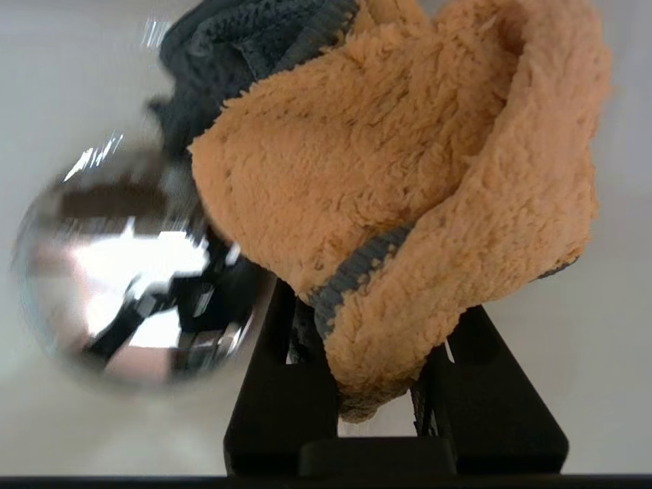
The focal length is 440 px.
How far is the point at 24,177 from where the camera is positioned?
0.460 feet

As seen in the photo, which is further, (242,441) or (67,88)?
(67,88)

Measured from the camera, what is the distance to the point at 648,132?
12.8cm

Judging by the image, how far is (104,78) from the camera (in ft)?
0.442

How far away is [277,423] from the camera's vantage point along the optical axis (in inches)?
2.89

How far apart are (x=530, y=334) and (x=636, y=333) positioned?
32 millimetres

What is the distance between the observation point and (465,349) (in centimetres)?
8.7

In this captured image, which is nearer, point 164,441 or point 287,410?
point 287,410

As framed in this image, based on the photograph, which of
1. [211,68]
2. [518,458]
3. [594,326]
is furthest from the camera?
[594,326]

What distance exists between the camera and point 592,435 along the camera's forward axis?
144 mm

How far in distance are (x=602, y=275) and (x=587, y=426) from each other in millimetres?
51

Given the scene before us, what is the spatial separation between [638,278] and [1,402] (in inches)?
8.47

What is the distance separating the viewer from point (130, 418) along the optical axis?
0.495 feet

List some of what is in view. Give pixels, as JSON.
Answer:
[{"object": "orange fluffy towel", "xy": [402, 176]}]

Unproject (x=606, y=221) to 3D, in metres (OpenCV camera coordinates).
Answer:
(0.085, -0.007, 0.133)

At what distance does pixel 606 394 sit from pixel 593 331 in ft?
0.073

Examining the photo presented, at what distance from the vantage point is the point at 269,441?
7.0 centimetres

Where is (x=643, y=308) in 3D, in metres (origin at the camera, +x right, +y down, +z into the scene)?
(0.099, 0.020, 0.136)
